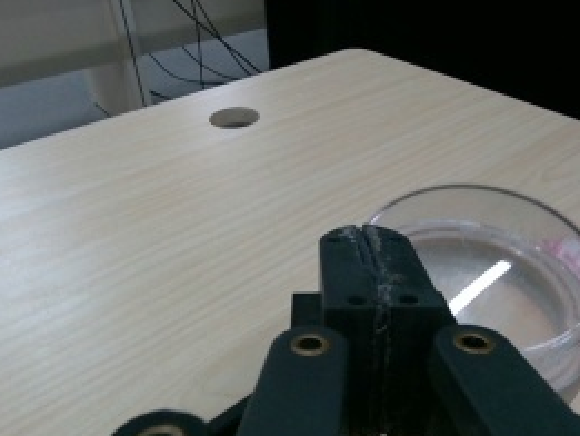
> As seen in the photo, which lies farther from the camera: the surface at (474, 150) or the surface at (14, 201)? Answer in JSON.
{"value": "surface at (474, 150)"}
> depth of the surface at (141, 365)
Use inches. Round it. Answer in JSON.
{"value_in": 10}
> How far does the surface at (298, 245) lie from the point of view of this shot? Use inches. Round it. Answer in JSON.
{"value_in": 12}
> Is the surface at (21, 310) less than 6 inches from the camera? Answer in JSON.
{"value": false}
> Estimate depth: the surface at (207, 228). Use inches. Round it. Answer in JSON.
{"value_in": 13}
> If you stretched a string from the surface at (207, 228) straight to the surface at (14, 201), how long would it be? Use inches. Round it. Answer in JSON.
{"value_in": 6}
